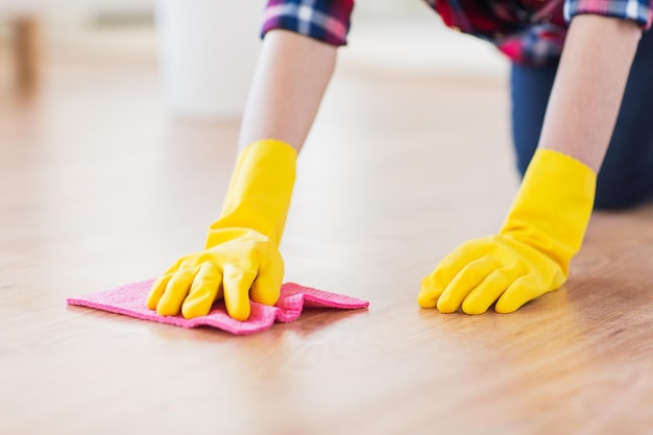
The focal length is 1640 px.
Measure the width of the yellow rubber glove at (237, 242) from the image. Reply in plain English.
About 0.09 m across.
Give me the depth of the yellow rubber glove at (237, 242). Reply in plain English.
About 1.83 m from the camera.
